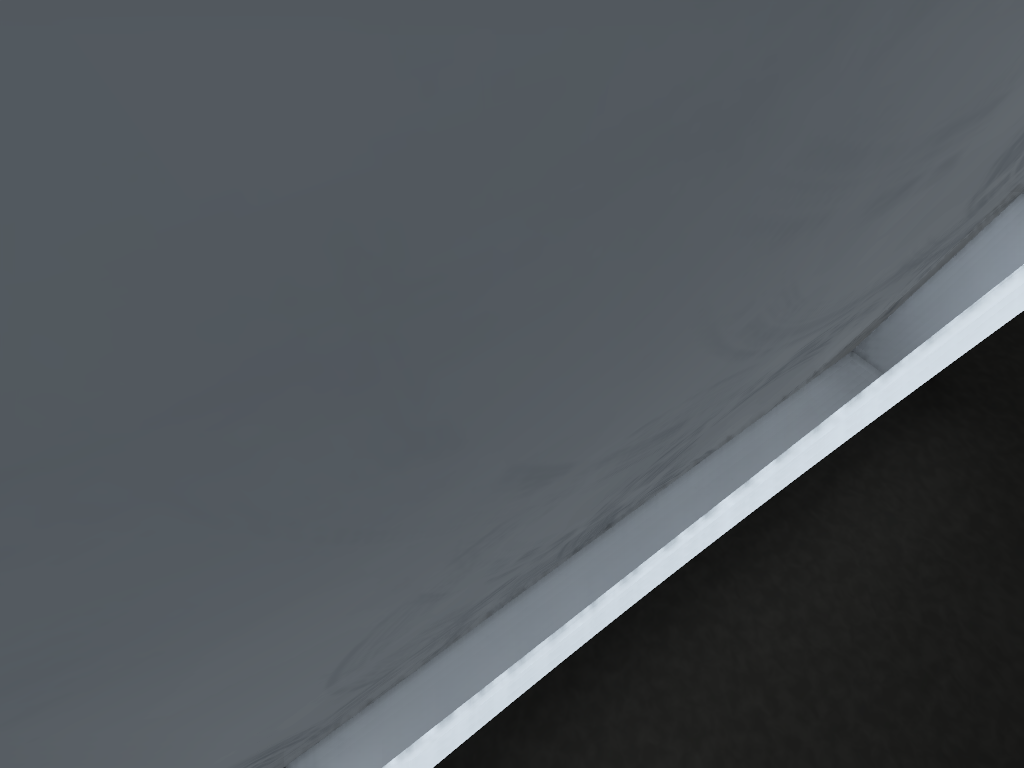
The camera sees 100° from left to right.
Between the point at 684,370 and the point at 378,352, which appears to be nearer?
the point at 378,352

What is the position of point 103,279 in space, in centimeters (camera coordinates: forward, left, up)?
(13.9, 13.1, 3.3)

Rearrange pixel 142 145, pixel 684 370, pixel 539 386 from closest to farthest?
pixel 142 145, pixel 539 386, pixel 684 370

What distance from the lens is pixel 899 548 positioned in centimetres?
158.7

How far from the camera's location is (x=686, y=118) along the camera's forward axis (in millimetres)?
239

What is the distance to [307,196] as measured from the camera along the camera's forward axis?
0.16 metres

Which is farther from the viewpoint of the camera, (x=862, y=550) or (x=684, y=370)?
(x=862, y=550)

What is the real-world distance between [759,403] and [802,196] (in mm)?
1206

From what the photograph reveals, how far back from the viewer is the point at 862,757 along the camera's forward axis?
50.27 inches

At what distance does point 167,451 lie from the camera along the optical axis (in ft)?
0.66

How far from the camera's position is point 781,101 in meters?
0.28

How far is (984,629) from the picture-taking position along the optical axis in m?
1.45

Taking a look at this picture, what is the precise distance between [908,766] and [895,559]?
2.016 ft

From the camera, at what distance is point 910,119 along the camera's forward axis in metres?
0.42

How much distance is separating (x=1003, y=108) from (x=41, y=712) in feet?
3.87

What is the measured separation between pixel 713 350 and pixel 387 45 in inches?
23.33

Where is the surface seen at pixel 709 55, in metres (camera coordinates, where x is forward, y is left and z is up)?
(0.215, -0.098, 0.163)

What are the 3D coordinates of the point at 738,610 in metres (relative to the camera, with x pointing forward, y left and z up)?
(1.487, -0.779, -0.779)

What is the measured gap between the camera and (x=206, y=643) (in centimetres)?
37.5

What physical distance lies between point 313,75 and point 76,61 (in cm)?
5.5

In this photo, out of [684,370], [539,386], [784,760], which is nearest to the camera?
[539,386]

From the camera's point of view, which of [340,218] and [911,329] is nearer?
[340,218]

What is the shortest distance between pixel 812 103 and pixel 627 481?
869 mm
